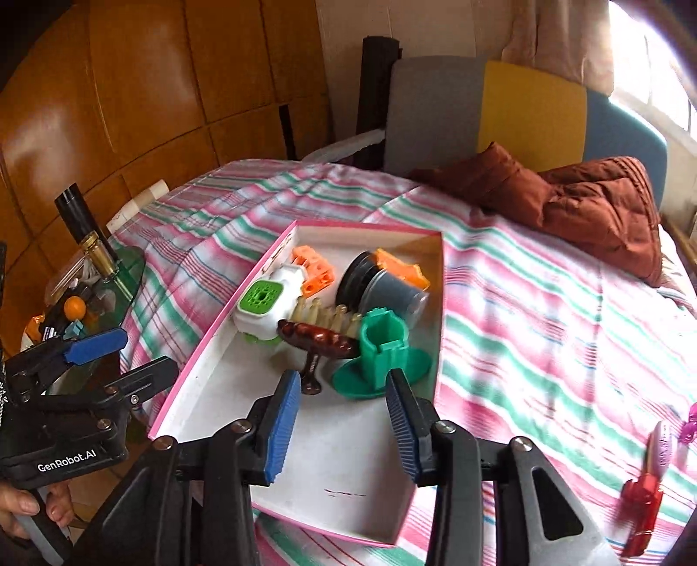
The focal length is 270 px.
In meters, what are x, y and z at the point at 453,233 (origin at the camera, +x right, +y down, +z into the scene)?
(0.153, -0.097, 0.338)

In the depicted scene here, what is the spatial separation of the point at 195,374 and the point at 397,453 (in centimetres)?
17.4

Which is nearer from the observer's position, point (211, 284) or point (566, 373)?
point (566, 373)

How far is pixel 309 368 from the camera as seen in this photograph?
0.628 ft

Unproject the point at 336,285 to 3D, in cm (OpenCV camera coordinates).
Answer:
(-0.7, -1.9, 28.0)

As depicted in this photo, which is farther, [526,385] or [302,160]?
[302,160]

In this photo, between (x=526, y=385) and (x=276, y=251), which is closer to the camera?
(x=526, y=385)

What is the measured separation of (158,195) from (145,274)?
0.551 meters

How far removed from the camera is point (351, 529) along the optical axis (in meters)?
0.125

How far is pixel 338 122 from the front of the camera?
4.146 feet

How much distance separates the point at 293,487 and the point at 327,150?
33.78 inches

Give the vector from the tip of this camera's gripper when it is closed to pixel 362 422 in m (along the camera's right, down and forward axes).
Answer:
(0.013, 0.049, 0.050)

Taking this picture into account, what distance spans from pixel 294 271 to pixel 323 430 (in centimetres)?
13.9

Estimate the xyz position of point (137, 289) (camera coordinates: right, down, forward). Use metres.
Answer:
(-0.331, -0.023, 0.338)

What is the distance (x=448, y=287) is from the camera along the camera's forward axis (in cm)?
26.5

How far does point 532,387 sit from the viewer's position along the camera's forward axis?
179 millimetres

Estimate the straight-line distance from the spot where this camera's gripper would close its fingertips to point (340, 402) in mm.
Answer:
73

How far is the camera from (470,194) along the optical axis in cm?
37.6

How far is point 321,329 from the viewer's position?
17.2cm

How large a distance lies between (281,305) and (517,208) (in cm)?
36.7

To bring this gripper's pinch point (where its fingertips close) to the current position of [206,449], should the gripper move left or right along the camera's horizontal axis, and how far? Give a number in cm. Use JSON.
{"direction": "left", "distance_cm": 4.5}

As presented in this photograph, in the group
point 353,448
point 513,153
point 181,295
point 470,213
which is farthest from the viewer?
point 513,153

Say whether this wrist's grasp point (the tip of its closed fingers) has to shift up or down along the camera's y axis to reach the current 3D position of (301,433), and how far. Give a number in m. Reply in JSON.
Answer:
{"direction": "down", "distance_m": 0.058}

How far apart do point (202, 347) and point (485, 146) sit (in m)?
0.977

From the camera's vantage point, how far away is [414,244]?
0.984ft

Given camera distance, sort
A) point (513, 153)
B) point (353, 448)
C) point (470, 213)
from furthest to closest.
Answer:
point (513, 153) > point (470, 213) > point (353, 448)

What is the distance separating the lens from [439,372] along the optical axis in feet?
0.546
